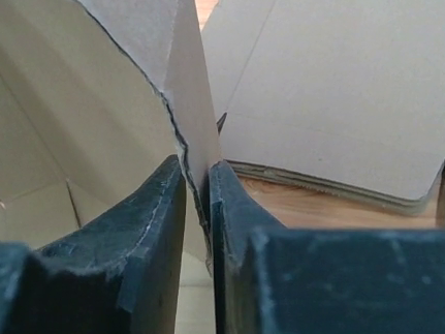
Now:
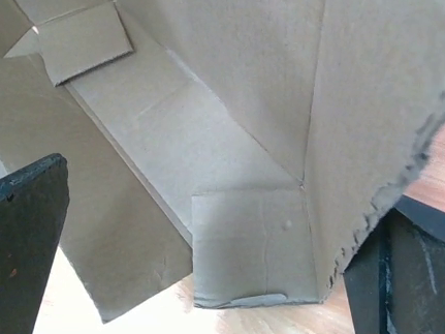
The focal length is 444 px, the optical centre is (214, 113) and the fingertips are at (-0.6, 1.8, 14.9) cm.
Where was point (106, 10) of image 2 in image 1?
[60, 186]
